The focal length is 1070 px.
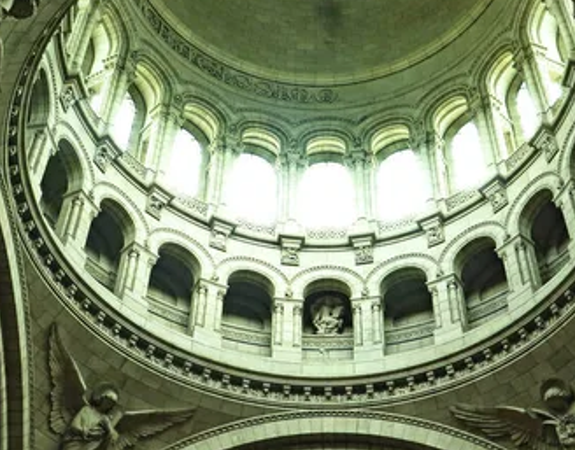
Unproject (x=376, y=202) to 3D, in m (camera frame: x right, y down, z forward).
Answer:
(1.89, -0.49, 22.77)

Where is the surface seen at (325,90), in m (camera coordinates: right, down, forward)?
(0.89, -3.20, 25.14)

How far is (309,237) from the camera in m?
21.9

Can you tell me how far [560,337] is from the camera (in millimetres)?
17282

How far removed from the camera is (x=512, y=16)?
2233 cm

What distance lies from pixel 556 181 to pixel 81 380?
29.5 ft

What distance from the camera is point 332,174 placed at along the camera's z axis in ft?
77.9

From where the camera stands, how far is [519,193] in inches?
789

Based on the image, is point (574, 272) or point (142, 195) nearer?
point (574, 272)

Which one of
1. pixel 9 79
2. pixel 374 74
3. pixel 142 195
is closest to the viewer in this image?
pixel 9 79

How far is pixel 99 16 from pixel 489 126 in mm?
8256

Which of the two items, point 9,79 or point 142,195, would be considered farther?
point 142,195

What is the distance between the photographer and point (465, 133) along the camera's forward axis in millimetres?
22853

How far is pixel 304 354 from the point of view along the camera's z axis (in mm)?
20167

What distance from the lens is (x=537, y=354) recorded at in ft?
57.4

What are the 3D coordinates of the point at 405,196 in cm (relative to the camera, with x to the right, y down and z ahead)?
(253, -60, 2272)

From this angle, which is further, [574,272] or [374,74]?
[374,74]

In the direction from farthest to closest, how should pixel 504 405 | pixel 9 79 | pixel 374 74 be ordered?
1. pixel 374 74
2. pixel 504 405
3. pixel 9 79

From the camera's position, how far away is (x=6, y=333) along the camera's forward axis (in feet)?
53.3

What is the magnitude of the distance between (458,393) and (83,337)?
6302 mm

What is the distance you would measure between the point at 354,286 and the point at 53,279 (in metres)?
6.33

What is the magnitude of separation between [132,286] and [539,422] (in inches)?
294

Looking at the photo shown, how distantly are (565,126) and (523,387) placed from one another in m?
4.83
